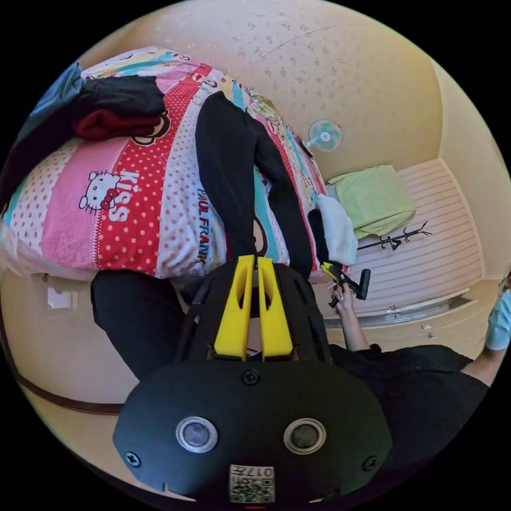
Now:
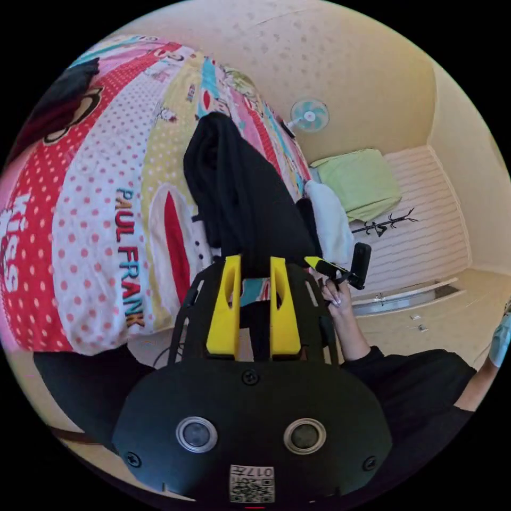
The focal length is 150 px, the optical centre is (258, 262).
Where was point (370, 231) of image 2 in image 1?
[385, 245]
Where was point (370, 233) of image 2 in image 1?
[385, 247]
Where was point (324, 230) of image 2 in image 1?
[331, 234]
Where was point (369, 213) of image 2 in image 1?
[384, 228]
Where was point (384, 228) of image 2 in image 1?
[399, 242]
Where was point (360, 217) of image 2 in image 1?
[375, 231]
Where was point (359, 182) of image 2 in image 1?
[373, 198]
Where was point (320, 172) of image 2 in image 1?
[337, 189]
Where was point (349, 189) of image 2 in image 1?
[364, 204]
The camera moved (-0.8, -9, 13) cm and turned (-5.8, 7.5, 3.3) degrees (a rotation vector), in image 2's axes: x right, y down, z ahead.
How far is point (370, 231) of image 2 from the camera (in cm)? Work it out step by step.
Same point in image 1: (385, 245)
Lens distortion: too large to triangulate
Depth by eye ≈ 166.1 cm
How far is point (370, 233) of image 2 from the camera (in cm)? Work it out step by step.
Same point in image 1: (385, 247)
Lens distortion: too large to triangulate
Depth by eye ≈ 166.0 cm
